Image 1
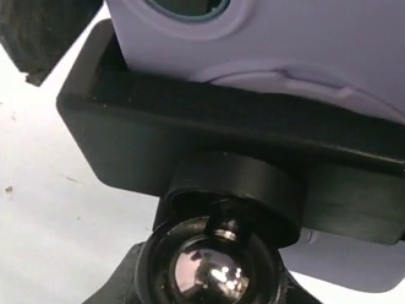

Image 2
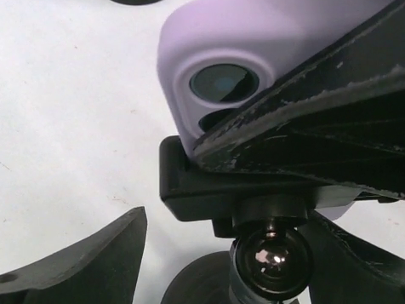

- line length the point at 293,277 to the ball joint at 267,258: 11 mm.
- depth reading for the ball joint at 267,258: 113 mm.
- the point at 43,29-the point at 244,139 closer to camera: The point at 244,139.
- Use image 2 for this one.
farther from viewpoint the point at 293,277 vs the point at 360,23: The point at 293,277.
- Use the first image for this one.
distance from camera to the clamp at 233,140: 91 mm.
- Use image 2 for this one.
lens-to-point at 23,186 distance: 324 mm.
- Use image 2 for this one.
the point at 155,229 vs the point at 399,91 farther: The point at 155,229.
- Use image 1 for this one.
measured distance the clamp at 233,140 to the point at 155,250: 26 mm.
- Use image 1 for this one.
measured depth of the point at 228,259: 90 mm.
